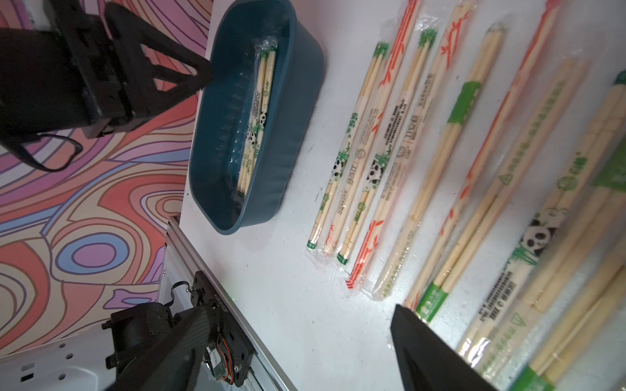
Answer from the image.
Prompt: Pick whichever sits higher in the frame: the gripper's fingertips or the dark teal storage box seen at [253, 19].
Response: the dark teal storage box seen at [253, 19]

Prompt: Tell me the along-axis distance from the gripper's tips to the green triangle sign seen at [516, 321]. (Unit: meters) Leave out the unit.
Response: 0.029

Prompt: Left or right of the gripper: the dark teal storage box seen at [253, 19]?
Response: left

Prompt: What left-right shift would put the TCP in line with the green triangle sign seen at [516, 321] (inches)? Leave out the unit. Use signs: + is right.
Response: 5.2

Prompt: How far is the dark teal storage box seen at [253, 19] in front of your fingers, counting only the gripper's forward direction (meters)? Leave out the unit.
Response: 0.270

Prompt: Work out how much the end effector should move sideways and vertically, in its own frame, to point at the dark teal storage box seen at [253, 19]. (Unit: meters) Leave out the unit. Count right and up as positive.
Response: [-0.065, 0.149]

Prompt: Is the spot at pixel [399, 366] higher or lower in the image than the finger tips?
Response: lower

